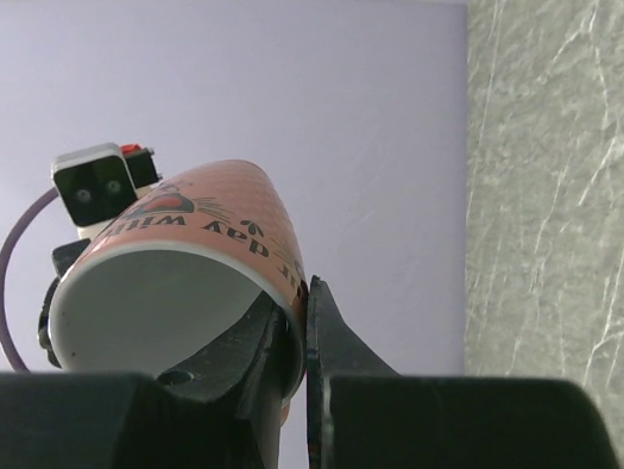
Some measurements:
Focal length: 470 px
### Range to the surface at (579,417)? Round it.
About 3 cm

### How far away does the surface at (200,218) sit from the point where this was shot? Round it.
About 12 cm

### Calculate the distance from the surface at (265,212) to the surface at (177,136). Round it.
About 70 cm

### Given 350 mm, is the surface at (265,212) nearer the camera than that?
Yes

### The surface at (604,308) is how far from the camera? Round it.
About 46 cm

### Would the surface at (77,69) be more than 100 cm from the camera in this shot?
No

